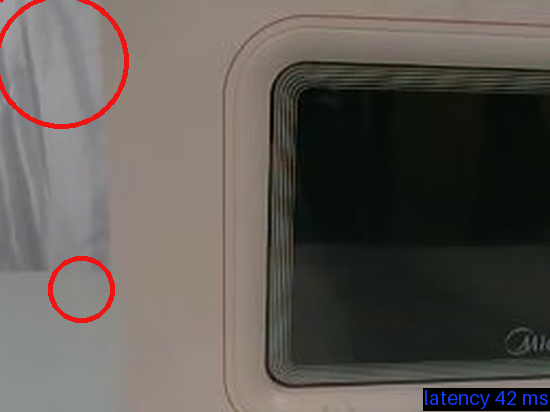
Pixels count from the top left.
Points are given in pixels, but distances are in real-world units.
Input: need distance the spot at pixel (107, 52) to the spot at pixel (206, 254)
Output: about 75 mm
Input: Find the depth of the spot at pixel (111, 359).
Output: about 492 mm
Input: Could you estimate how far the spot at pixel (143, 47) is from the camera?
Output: about 269 mm
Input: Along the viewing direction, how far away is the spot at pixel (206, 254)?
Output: about 296 mm
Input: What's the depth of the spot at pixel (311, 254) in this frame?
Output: about 307 mm
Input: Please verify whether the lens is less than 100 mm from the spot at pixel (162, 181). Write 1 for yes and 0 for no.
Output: 0
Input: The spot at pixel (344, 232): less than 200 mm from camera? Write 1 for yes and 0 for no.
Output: 0
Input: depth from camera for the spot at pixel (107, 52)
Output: about 269 mm
